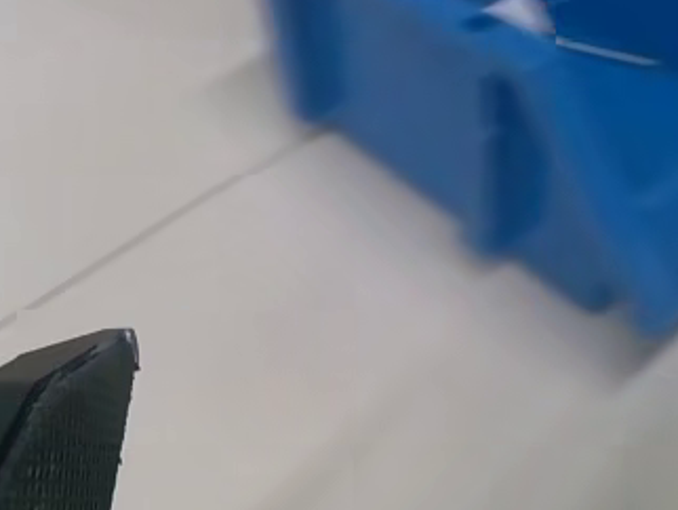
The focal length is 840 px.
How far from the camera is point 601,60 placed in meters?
0.286

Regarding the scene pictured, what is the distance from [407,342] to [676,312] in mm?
68

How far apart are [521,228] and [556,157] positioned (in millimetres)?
46

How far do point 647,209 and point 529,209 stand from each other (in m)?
0.038

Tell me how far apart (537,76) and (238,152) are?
0.442 feet

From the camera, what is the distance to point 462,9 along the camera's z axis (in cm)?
18.2

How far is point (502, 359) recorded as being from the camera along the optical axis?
0.210 meters

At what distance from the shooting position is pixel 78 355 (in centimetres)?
8.8

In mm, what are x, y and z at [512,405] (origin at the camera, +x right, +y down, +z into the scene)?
(42, 37, 200)

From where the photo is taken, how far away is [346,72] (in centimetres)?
24.8

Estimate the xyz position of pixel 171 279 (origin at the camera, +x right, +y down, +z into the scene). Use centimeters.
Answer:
(-4.9, 0.7, 24.7)

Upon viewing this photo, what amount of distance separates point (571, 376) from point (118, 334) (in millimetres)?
135

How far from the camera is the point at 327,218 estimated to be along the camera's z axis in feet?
0.836

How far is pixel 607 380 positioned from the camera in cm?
20.0

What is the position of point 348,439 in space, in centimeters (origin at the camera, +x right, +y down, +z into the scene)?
(0.2, 4.5, 20.0)

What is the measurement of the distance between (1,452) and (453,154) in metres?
0.171

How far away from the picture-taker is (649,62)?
28.0cm

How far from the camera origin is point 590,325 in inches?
8.37
